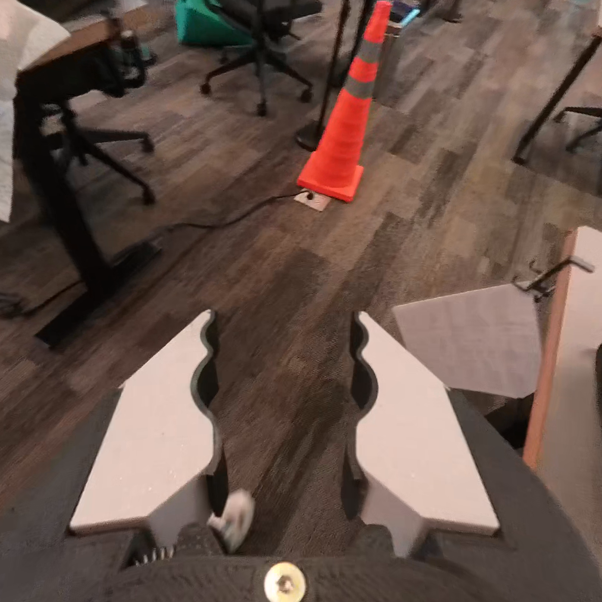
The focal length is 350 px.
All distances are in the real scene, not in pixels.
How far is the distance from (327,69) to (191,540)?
314.3cm

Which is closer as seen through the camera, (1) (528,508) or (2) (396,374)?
(1) (528,508)

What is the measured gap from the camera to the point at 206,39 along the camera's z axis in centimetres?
260.4

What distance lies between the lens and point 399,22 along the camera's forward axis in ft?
7.93

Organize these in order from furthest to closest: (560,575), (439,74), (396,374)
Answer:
(439,74) > (396,374) > (560,575)

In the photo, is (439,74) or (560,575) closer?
(560,575)

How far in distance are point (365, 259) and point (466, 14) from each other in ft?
12.25

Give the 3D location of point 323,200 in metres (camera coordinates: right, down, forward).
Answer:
(0.105, -0.480, 1.841)

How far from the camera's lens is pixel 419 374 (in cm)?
9.7

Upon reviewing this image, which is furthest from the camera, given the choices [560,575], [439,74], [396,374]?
[439,74]

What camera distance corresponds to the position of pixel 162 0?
299.6 centimetres

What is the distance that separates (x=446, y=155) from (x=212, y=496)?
254.9 centimetres

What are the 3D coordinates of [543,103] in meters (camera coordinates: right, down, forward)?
(1.825, -1.446, 2.957)

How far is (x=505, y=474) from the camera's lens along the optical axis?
68mm

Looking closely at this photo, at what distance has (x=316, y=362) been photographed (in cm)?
126.3

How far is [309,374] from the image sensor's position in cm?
122.8

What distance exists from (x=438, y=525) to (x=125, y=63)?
166.4cm

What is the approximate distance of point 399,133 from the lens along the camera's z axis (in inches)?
92.85

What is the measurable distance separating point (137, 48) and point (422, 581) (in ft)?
5.58

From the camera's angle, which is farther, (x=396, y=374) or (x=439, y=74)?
(x=439, y=74)

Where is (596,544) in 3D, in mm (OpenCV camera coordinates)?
(346, 290, 389)

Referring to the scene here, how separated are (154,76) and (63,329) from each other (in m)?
1.87

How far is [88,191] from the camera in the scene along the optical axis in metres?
1.61
